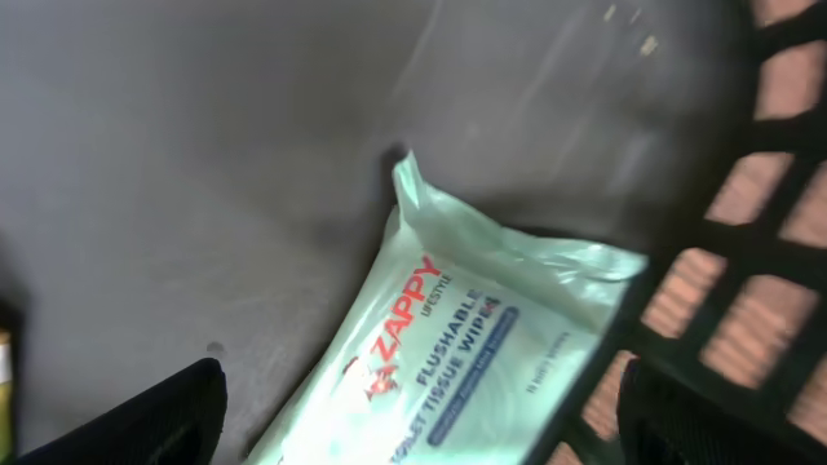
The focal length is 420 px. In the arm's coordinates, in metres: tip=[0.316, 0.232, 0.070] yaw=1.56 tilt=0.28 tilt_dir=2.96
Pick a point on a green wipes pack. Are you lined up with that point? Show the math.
Green wipes pack: at (434, 388)
Spot straight below the gripper: (406, 320)
Gap right in the image ≈ 0.009 m
Gap up in the image ≈ -0.021 m
Image right, in the arm's axes = (cos(yaw), sin(yaw)) = (cos(1.56), sin(1.56)) = (0.011, 1.000)
Image up, in the arm's axes = (-sin(yaw), cos(yaw)) = (-1.000, 0.011)
Move = gap right × image right + gap up × image up = 0.009 × (0.011, 1.000) + (-0.021) × (-1.000, 0.011) = (0.021, 0.009) m
Target = tip + move = (0.316, 0.232) + (0.021, 0.009) = (0.337, 0.241) m
Distance to move = √(0.021² + 0.009²) = 0.023 m
Lined up (within 0.02 m)? 0.023 ≥ 0.02, so no
